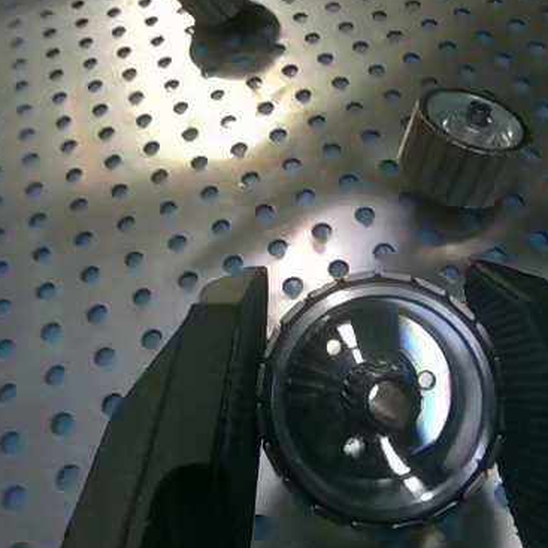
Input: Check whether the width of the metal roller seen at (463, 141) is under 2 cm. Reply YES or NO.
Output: NO
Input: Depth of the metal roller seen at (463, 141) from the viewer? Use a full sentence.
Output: The range from the camera to the metal roller seen at (463, 141) is 16.8 cm.
